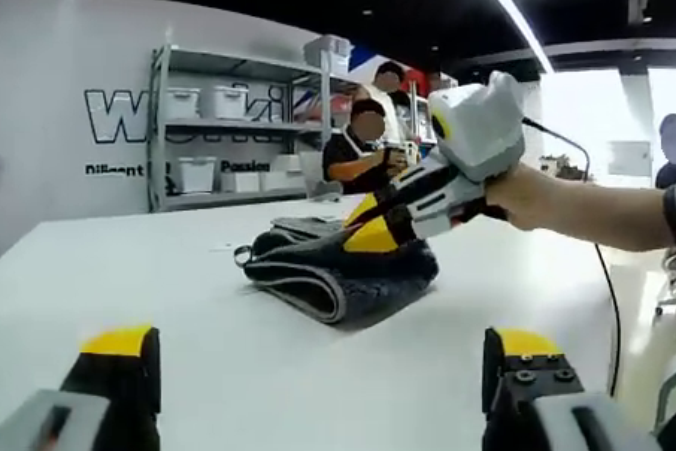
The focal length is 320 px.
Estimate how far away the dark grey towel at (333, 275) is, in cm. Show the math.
Real size ≈ 9.0 cm
Edge pixels: (322, 321), (344, 232)
Apparent size = √((344 − 322)² + (321 − 232)²) = 92 px
Depth = focal length × real size / apparent size = 320 × 9.0 / 92 = 31.3 cm
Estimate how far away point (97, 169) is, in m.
2.127
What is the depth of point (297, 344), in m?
0.244
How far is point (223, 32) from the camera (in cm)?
299.4
